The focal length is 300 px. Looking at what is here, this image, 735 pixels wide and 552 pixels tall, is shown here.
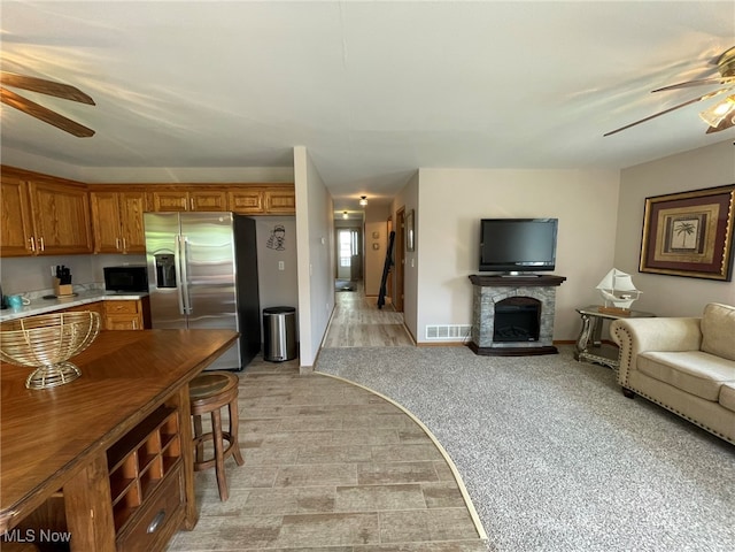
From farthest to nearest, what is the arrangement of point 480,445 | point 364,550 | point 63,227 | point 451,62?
1. point 63,227
2. point 480,445
3. point 451,62
4. point 364,550

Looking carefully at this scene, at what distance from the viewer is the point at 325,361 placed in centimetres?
372

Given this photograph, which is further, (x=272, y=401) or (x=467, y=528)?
(x=272, y=401)

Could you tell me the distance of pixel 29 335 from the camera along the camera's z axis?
100 cm

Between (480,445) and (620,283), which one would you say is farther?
(620,283)

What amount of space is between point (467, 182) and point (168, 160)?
380 centimetres

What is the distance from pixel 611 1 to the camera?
1311mm

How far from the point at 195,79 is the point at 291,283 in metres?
2.74

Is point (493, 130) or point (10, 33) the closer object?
point (10, 33)

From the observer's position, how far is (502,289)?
3924mm

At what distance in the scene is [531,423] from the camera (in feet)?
7.97

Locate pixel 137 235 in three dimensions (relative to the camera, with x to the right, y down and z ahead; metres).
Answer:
(-2.81, -0.50, 3.68)

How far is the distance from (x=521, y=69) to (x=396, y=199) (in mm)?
4562

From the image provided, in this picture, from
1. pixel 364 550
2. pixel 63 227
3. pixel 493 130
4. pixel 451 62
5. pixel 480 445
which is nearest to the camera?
pixel 364 550

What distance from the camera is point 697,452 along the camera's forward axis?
2086 mm

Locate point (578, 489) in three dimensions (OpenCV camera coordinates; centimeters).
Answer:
(124, 125, 178)

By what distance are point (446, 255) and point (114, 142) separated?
3.95m

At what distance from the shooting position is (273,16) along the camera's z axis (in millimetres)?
1386

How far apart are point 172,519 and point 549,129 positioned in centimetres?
377

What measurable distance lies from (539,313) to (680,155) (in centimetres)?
232

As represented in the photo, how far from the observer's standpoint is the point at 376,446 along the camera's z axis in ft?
7.03

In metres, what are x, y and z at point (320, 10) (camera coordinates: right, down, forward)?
(-0.21, -1.19, 1.36)

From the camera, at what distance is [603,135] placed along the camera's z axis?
111 inches
